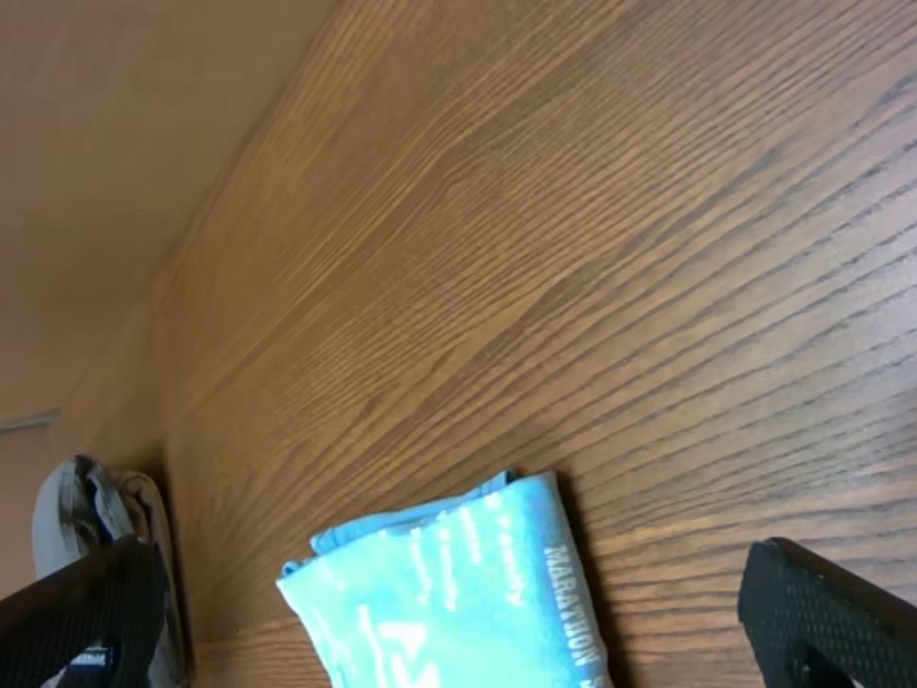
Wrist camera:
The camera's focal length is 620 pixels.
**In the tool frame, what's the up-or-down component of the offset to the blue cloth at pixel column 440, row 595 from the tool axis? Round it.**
18 cm down.

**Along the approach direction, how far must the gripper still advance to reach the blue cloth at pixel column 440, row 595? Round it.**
Approx. 16 cm.

